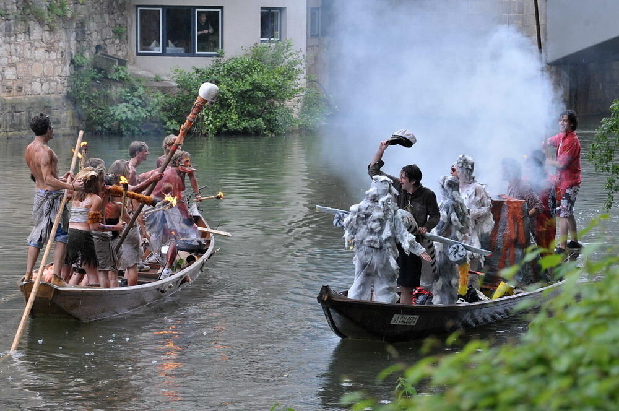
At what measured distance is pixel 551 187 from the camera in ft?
60.1

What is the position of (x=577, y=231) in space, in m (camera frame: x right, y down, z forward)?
(3.79, 0.36, 21.93)

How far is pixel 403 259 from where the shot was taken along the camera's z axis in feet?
45.8

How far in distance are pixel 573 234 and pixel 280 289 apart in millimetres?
4315

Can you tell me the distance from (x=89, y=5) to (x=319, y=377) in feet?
119

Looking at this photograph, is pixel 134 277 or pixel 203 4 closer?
pixel 134 277

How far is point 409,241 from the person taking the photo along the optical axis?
1304cm

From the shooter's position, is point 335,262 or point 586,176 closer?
point 335,262

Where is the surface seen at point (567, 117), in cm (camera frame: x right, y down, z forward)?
(319, -108, 1915)

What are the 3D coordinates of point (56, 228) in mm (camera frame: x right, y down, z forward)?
(-2345, 209, 14358)

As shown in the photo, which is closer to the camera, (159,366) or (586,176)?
(159,366)

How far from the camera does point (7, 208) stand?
25235mm

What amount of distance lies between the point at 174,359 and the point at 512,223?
14.5ft

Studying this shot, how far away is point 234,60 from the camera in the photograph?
47843 millimetres

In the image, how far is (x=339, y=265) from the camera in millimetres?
19178

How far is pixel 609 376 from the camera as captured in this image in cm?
441

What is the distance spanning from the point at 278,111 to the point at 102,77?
18.2 feet

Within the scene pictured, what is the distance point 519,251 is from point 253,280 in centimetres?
347

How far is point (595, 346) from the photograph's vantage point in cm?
442

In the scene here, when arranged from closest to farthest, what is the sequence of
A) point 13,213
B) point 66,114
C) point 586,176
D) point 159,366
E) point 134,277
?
1. point 159,366
2. point 134,277
3. point 13,213
4. point 586,176
5. point 66,114

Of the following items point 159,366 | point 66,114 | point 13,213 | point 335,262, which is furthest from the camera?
point 66,114

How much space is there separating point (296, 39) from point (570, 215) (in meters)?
31.8

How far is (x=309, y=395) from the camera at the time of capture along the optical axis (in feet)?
38.6
